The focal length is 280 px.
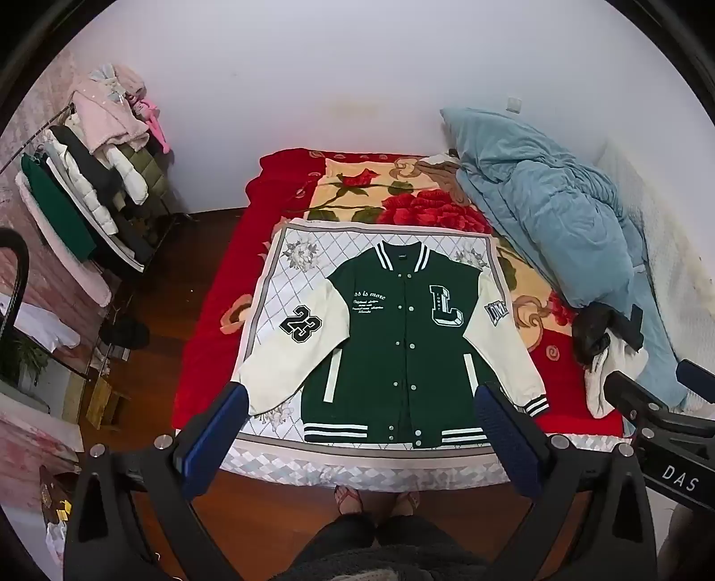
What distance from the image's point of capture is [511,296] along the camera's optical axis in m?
0.845

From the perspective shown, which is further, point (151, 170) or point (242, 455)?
point (151, 170)

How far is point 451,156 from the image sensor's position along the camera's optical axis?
3.969ft

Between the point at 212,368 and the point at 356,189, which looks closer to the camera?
the point at 212,368

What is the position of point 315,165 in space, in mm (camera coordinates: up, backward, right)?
(683, -1251, -209)

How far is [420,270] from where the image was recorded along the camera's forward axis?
89.3 cm

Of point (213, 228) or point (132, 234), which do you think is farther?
point (213, 228)

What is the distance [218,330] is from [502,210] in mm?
1128

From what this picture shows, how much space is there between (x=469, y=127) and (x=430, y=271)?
67.1cm

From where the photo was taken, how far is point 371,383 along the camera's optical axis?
0.691 m

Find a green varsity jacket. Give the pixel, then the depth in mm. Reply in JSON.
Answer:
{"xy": [398, 340], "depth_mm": 762}

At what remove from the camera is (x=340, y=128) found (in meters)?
1.199

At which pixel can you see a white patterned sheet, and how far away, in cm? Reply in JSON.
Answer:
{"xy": [277, 286], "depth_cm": 87.5}

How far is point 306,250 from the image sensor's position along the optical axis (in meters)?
0.960

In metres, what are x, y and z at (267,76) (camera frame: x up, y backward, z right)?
(1.067, -0.924, -0.429)

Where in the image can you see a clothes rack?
[90,188]

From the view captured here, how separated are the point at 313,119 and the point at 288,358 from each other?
3.788 feet

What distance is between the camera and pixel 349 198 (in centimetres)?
110.9

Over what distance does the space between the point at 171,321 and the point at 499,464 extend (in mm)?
1632

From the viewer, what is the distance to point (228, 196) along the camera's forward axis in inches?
62.30

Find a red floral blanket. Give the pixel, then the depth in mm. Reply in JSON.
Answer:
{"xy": [210, 349], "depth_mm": 734}
